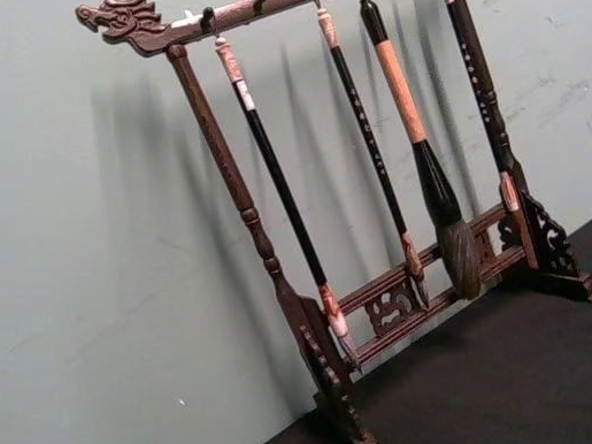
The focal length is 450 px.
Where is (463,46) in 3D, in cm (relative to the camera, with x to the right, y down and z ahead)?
(16.8, -17.6, 44.5)

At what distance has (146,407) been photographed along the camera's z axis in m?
0.471

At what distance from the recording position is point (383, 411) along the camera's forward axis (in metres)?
0.448

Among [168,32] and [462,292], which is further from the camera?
[462,292]

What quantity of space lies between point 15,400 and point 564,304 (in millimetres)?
569

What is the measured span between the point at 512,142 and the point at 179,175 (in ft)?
1.370

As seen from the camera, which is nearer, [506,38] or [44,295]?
[44,295]

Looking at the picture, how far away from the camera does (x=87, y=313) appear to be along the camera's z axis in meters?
0.456

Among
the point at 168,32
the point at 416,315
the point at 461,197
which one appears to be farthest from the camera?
the point at 461,197

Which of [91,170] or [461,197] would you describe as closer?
[91,170]

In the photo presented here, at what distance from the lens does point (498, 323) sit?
48.9 cm

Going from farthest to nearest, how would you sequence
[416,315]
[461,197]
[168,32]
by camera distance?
[461,197] > [416,315] > [168,32]

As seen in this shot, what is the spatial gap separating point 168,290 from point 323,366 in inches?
7.44

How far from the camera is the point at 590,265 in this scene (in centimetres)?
51.1

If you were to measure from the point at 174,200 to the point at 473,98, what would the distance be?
38.1 centimetres

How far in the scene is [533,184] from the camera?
58.8 centimetres

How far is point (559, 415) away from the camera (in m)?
0.373

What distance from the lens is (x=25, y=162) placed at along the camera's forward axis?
0.438 meters

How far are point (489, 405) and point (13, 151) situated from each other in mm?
504

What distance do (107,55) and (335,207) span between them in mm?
281

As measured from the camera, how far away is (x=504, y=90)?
57.0 cm

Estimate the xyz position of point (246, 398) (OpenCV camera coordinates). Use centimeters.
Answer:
(-5.4, 19.3, 49.8)

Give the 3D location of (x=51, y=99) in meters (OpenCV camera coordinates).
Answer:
(-0.236, -0.118, 0.441)
